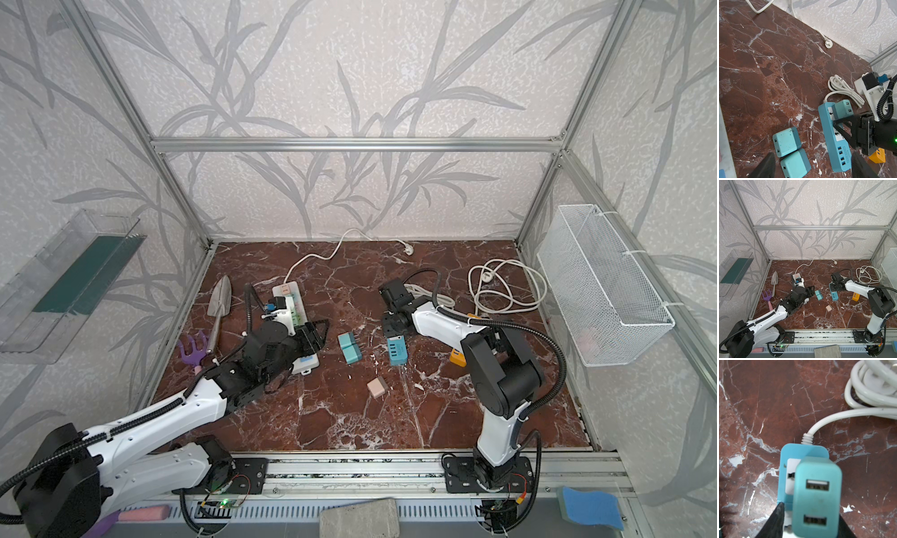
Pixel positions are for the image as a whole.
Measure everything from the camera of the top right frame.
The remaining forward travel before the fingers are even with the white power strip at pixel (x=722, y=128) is 7.3 cm.
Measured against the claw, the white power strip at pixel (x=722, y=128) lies left.
